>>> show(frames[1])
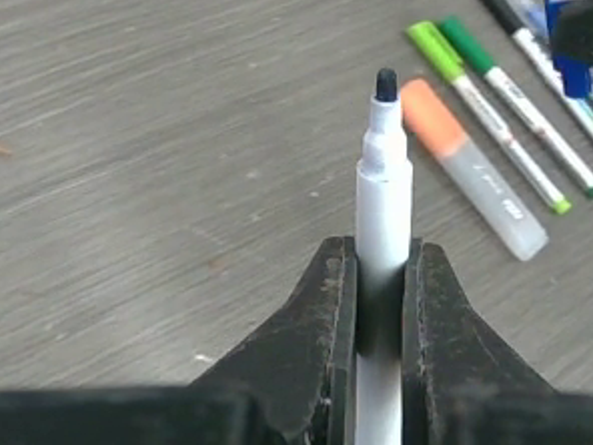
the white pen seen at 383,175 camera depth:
120 mm.
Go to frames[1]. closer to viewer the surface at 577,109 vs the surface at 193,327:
The surface at 193,327.
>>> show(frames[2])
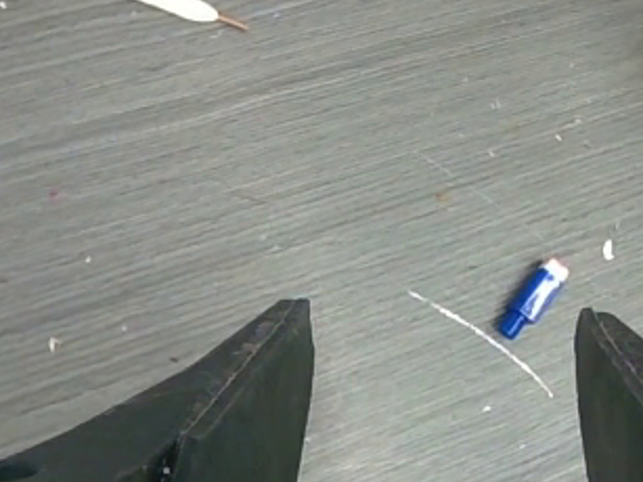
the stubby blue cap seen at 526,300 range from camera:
347 mm.
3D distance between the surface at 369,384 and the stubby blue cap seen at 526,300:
76 mm.
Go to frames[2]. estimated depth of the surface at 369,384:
345 mm.
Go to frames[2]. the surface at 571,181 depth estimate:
368 mm.
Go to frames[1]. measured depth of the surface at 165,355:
372 mm.
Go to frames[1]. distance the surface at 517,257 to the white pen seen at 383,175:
331 mm.
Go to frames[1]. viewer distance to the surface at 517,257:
430 mm.
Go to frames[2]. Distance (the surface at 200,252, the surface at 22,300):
68 mm.
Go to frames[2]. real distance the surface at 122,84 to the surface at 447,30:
142 mm.
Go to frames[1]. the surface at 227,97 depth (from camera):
416 mm.
